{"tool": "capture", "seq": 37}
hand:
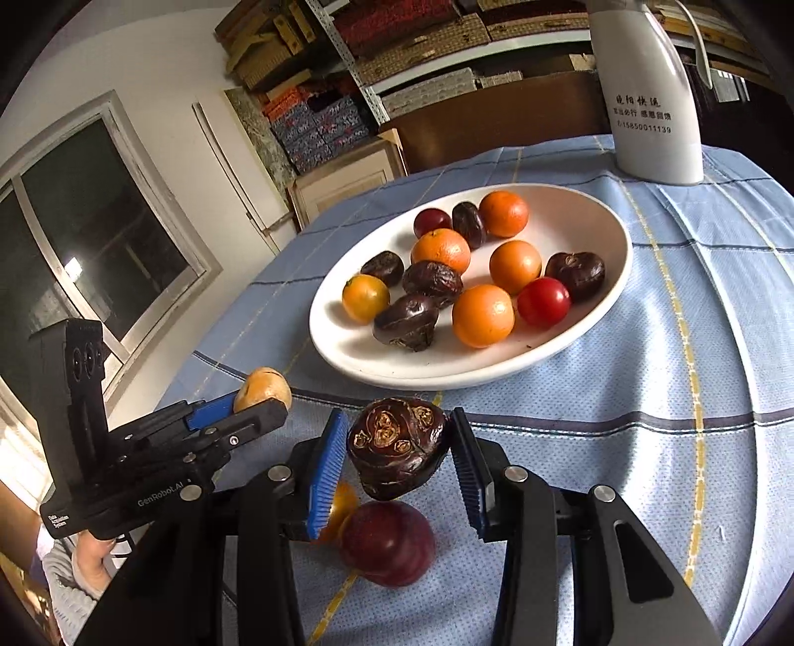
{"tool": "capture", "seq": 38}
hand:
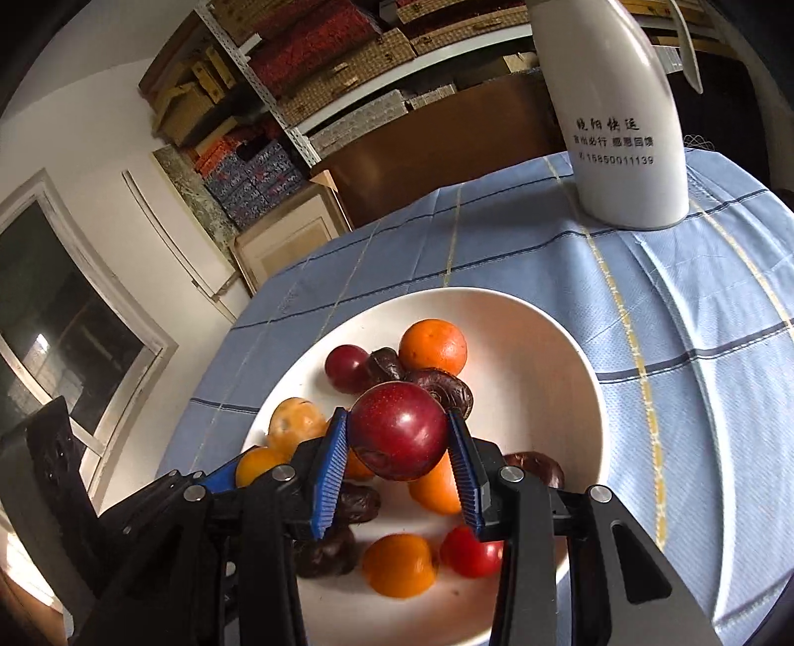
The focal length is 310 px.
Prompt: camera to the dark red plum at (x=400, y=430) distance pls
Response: Approximately 0.106m

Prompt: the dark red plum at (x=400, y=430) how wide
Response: Approximately 0.040m

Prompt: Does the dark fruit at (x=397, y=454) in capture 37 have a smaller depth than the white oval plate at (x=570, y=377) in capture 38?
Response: Yes

